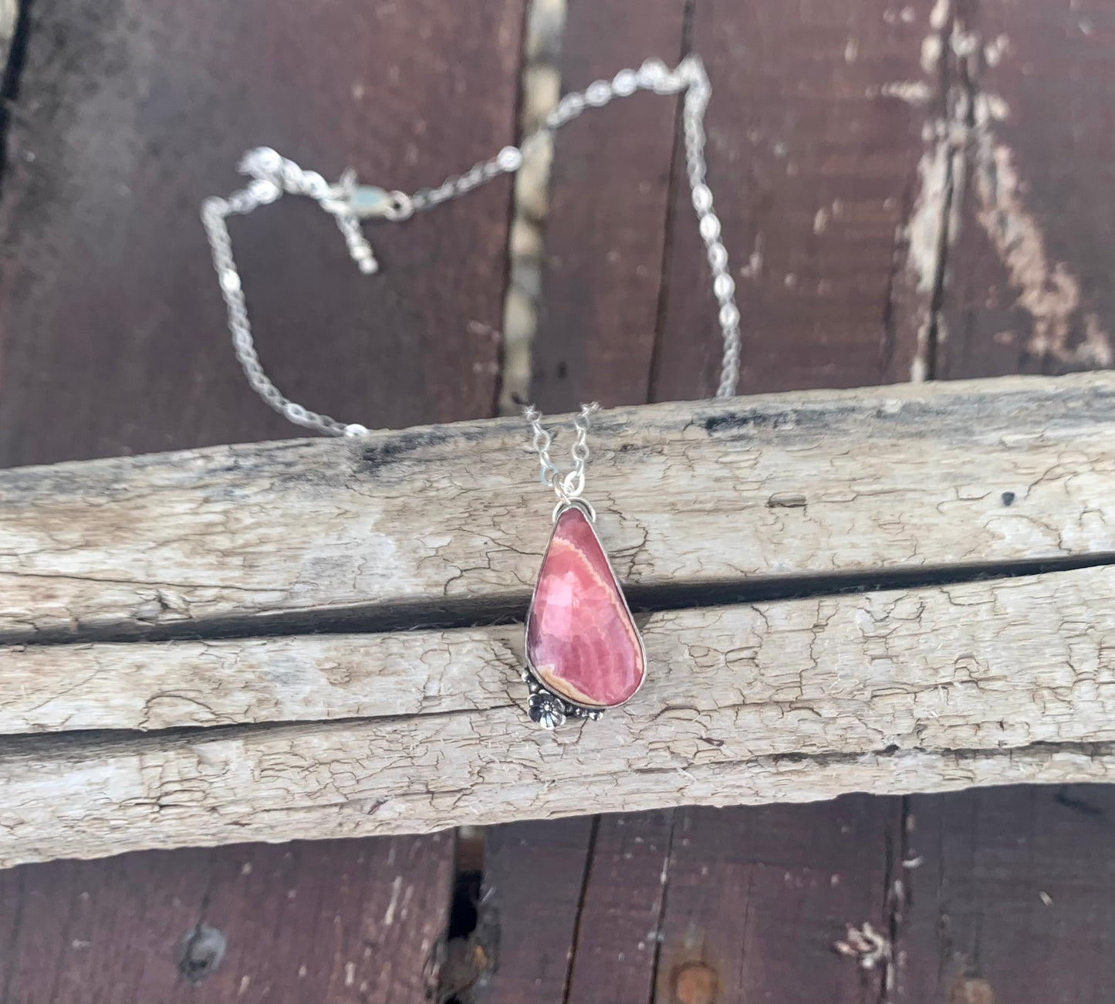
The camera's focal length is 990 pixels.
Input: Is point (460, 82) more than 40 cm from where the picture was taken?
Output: Nope
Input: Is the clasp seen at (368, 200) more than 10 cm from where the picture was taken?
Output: Yep
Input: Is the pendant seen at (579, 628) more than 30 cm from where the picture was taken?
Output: Nope
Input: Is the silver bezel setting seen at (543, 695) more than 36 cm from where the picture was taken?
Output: Nope
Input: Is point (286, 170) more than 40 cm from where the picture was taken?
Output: Nope
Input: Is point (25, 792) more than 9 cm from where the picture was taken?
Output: Yep
